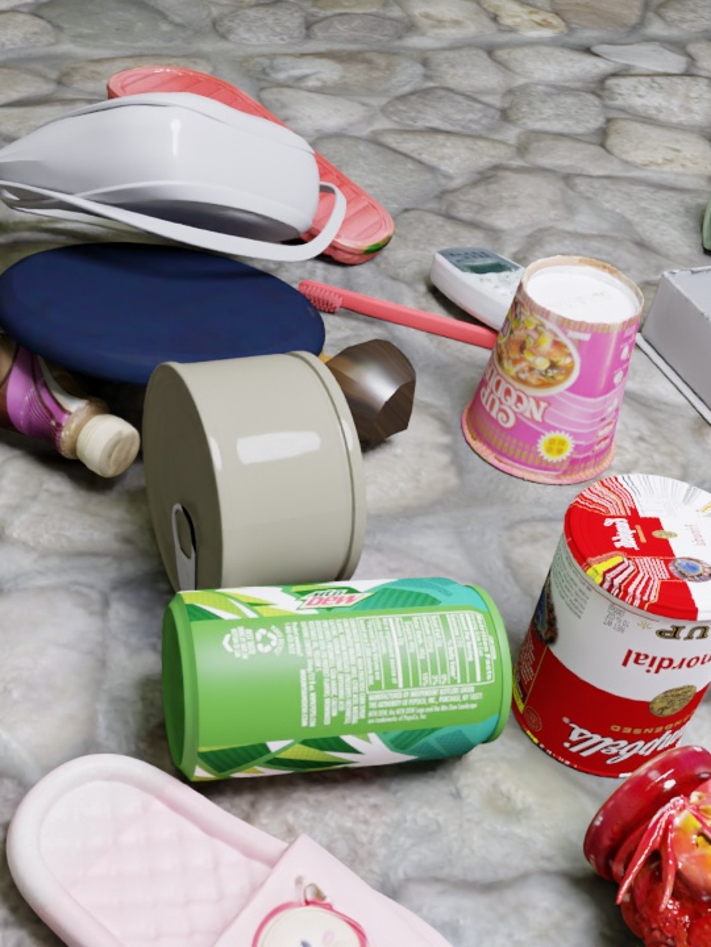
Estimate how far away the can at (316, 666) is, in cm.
54.4
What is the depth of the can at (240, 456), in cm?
60.7
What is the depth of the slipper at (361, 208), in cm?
92.3
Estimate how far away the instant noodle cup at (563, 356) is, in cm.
72.1
